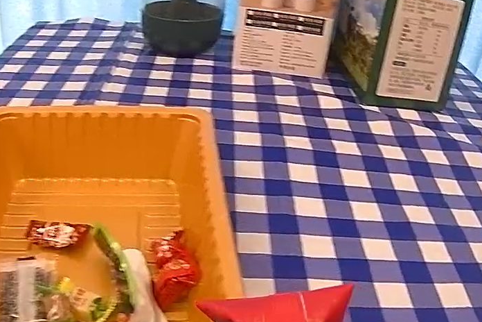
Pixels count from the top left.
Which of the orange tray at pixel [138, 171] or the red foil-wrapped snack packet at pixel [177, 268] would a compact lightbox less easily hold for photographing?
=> The orange tray
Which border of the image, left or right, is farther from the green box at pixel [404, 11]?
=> Left
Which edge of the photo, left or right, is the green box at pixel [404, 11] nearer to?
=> Right
